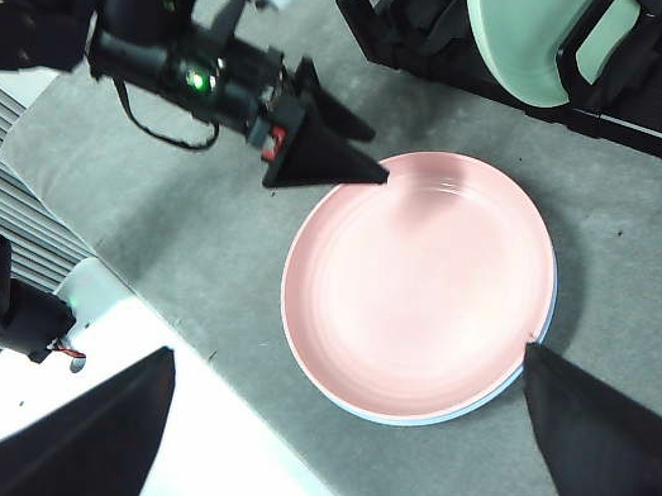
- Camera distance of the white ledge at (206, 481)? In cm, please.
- About 44.6 cm
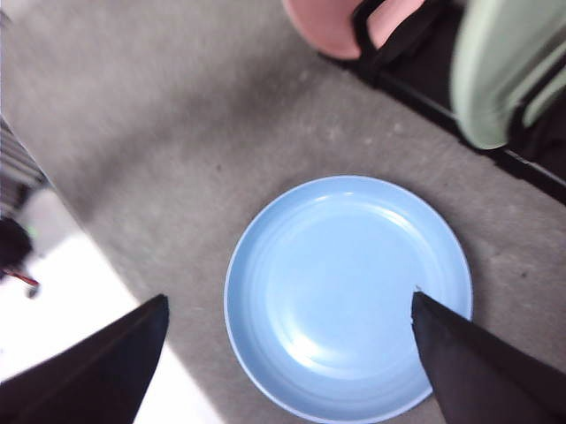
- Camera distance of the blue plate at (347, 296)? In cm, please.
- About 33.6 cm
